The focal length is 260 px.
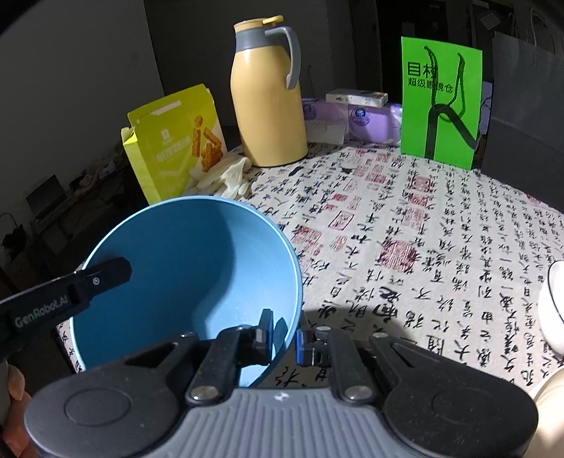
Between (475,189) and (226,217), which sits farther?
(475,189)

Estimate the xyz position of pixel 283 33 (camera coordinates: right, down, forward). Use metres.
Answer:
(0.002, -0.398, 0.346)

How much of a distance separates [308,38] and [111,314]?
9.751ft

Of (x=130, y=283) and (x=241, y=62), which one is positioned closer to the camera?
(x=130, y=283)

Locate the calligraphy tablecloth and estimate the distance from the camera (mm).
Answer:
(423,229), 333 mm

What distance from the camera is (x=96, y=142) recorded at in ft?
5.778

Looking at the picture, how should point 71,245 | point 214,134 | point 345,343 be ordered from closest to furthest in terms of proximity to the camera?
point 345,343
point 214,134
point 71,245

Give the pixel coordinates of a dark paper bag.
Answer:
(525,106)

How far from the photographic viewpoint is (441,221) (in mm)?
340

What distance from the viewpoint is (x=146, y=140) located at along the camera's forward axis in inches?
13.98

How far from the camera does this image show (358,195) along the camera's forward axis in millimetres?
414

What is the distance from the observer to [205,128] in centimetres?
47.0

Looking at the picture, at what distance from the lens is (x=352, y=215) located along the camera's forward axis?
14.73 inches

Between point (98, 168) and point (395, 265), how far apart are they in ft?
6.866

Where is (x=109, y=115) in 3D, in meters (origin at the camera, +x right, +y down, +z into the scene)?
(-1.587, -1.277, 1.765)

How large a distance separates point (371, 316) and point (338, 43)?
307.5 centimetres

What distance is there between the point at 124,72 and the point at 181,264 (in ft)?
8.795

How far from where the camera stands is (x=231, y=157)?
1.706 ft

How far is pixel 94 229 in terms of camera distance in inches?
57.52
